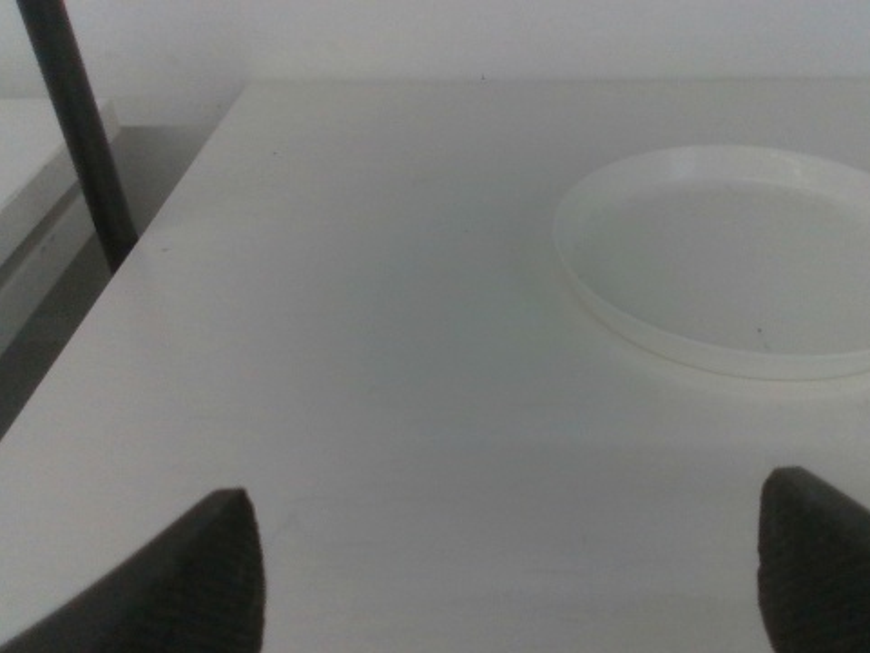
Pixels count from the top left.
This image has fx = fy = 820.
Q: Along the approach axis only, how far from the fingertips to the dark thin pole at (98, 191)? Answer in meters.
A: about 0.301 metres
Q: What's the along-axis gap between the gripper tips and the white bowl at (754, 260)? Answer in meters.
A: about 0.282 metres
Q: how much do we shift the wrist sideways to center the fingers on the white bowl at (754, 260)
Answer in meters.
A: right: 0.124 metres
